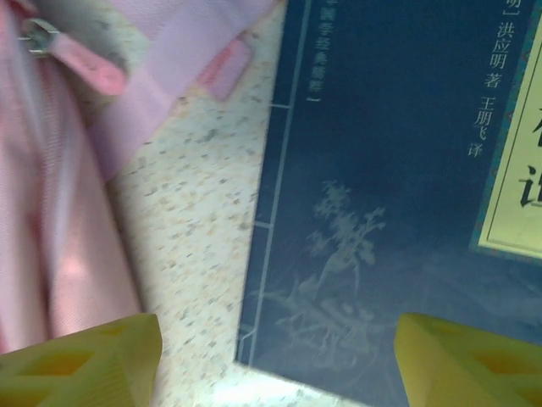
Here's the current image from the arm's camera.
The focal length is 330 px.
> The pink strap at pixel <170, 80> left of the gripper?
yes
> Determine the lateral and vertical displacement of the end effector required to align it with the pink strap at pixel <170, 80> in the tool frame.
left by 49 mm, up by 57 mm
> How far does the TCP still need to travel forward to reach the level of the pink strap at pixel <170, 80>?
93 mm
